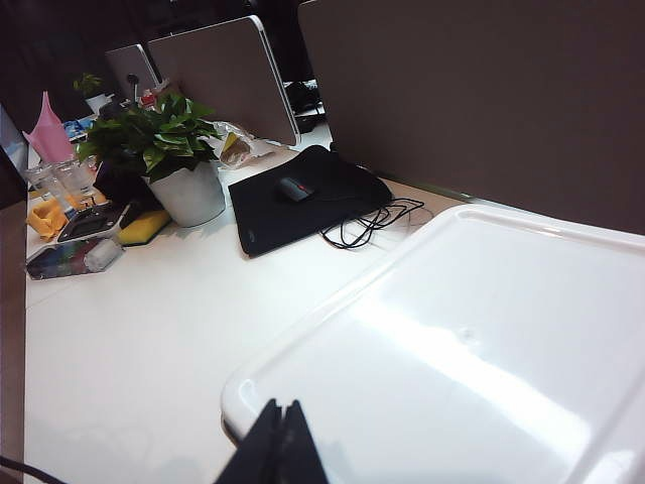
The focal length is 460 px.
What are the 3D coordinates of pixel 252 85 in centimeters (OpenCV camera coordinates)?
(-20.4, -41.8, 123.8)

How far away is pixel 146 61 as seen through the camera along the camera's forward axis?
7.203 feet

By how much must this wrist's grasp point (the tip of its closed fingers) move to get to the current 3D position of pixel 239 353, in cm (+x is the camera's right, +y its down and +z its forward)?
(-10.6, 10.9, 49.9)

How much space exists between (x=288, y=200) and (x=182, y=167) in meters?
0.214

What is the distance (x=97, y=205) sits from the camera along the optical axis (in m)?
1.161

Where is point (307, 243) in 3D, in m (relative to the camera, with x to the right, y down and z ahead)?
(-0.035, 0.005, 0.790)

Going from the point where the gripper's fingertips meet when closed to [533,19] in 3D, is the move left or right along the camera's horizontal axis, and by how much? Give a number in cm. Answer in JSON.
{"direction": "right", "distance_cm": 23.0}

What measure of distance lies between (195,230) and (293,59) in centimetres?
60.8

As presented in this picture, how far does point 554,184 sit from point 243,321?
45.3cm

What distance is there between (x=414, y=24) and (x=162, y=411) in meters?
0.601

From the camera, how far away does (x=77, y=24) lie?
119.14 inches

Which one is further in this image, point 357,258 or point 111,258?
point 111,258

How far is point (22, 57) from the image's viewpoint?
3002 mm

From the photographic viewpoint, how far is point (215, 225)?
0.968 m

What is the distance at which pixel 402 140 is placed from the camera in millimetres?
799

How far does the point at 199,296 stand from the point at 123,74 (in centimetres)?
223.1

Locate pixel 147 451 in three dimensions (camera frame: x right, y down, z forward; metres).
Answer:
(-0.196, 0.229, 0.500)

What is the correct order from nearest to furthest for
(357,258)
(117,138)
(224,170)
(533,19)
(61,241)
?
(533,19)
(357,258)
(117,138)
(61,241)
(224,170)

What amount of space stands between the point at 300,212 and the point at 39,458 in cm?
52.6

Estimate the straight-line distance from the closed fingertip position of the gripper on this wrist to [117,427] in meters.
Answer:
0.542

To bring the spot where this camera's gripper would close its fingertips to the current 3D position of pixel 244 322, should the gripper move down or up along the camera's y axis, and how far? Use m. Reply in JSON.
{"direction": "down", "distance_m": 0.079}

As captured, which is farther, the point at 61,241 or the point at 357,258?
the point at 61,241

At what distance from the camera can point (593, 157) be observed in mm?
522

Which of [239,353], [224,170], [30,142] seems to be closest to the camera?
[239,353]

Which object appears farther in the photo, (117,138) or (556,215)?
(117,138)

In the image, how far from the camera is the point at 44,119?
1.713m

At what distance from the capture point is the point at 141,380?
1.985 feet
